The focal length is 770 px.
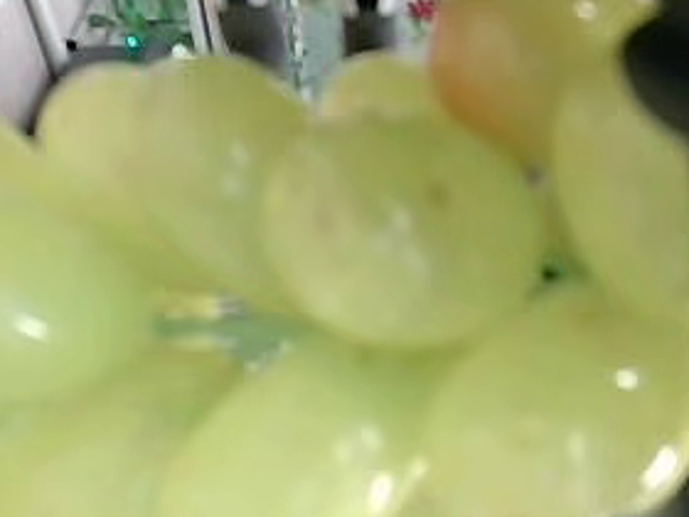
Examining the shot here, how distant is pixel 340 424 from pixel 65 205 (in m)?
0.05

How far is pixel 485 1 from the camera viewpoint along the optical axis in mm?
103

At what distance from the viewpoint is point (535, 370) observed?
0.10 metres

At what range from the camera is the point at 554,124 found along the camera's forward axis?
0.10 meters

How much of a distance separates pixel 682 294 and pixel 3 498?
0.10 meters

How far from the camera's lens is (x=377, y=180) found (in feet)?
0.31

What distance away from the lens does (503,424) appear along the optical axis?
0.10 meters

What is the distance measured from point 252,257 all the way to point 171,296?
0.64 inches

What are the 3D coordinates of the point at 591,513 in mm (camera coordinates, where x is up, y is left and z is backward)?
(-35, -34, -99)

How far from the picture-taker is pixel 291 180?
0.10m

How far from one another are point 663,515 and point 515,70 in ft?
0.33

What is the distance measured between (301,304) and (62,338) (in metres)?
0.03

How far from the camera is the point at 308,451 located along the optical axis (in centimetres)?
10.2

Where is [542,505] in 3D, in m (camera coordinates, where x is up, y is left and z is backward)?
(-0.033, -0.027, -0.099)

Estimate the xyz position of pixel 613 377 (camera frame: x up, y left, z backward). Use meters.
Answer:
(-0.016, -0.035, -0.097)

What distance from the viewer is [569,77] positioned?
9.5 cm

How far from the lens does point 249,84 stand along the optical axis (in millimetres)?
113

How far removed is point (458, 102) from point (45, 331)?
2.43 inches
